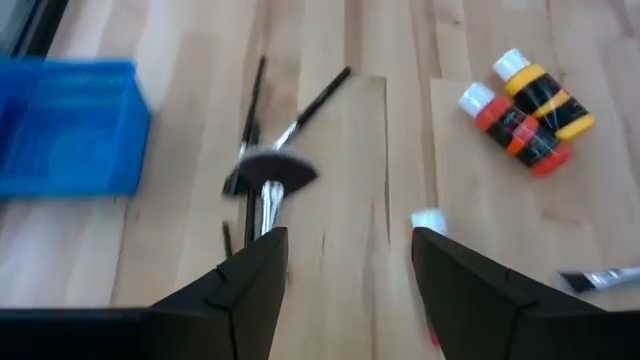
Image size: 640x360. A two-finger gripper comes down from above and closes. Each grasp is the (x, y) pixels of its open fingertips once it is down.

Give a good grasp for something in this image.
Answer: [[478, 158], [489, 82]]

